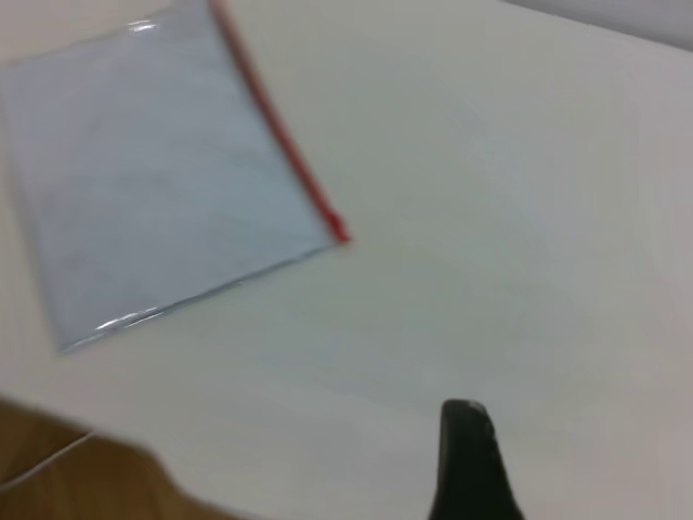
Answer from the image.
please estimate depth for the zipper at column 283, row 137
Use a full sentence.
From the lens, the zipper at column 283, row 137 is about 61.8 centimetres away.

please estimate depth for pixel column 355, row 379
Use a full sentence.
From the lens, pixel column 355, row 379 is about 49.8 centimetres away.

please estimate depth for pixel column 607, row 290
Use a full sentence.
From the lens, pixel column 607, row 290 is about 55.0 centimetres away.

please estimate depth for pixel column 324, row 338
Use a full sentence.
From the lens, pixel column 324, row 338 is about 51.4 centimetres away.

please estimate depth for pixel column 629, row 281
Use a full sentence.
From the lens, pixel column 629, row 281 is about 55.6 centimetres away.

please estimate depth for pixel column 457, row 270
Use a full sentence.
From the lens, pixel column 457, row 270 is about 55.3 centimetres away.

